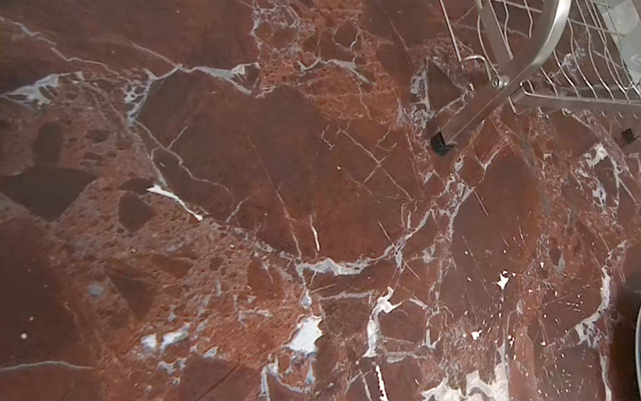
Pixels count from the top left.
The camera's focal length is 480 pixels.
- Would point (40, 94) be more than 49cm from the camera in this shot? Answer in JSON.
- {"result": false}
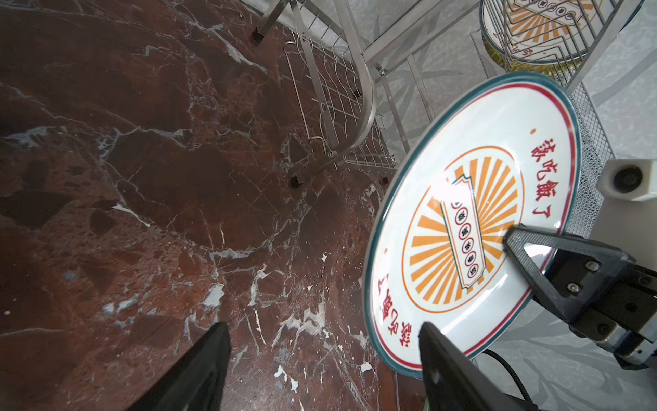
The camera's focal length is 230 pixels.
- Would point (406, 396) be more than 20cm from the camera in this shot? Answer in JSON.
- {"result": true}
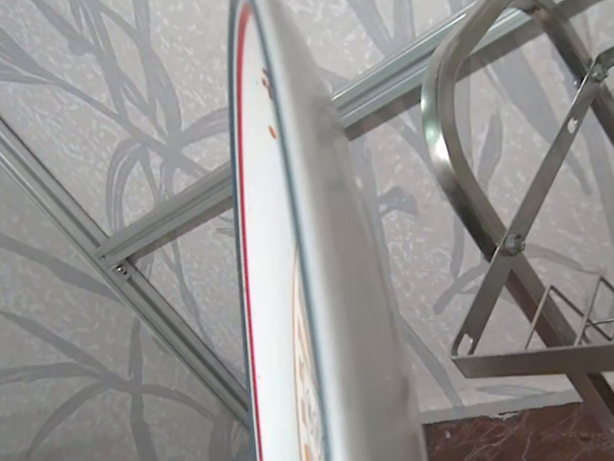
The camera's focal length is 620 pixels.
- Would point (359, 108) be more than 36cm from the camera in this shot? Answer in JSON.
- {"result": true}
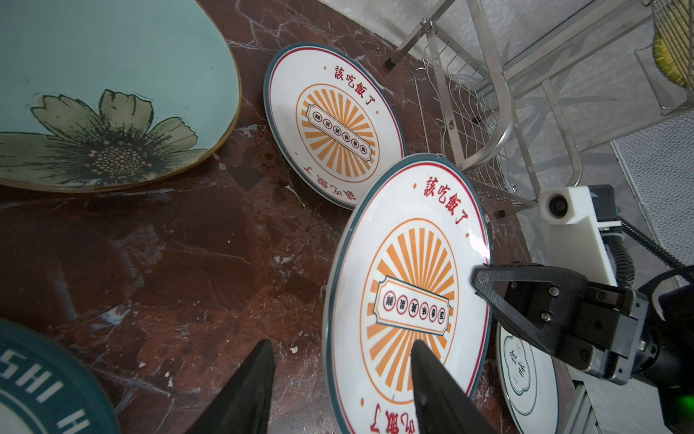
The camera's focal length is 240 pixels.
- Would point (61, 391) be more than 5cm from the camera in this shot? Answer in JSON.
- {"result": true}
